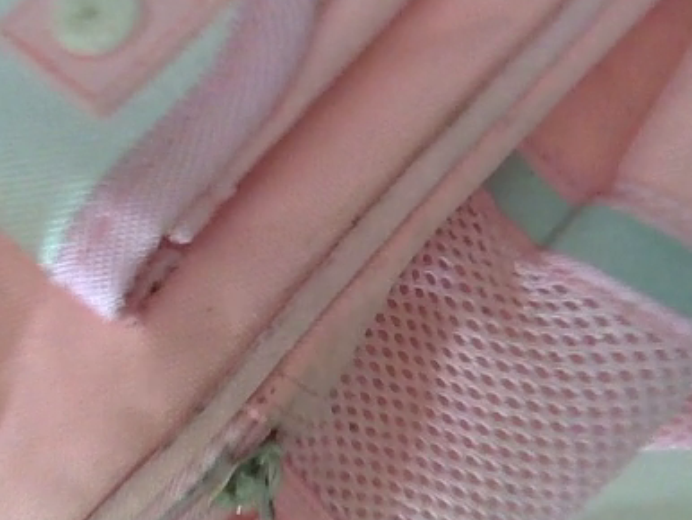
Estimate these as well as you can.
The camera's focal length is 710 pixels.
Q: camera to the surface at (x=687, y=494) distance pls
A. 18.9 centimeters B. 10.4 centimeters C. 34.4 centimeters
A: A
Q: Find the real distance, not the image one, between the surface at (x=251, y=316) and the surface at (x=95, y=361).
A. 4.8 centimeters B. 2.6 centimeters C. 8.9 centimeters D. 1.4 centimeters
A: B
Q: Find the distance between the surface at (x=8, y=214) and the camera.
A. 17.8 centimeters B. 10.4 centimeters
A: B
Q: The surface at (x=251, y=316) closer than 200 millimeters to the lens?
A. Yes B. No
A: A
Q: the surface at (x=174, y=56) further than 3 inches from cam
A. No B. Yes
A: B
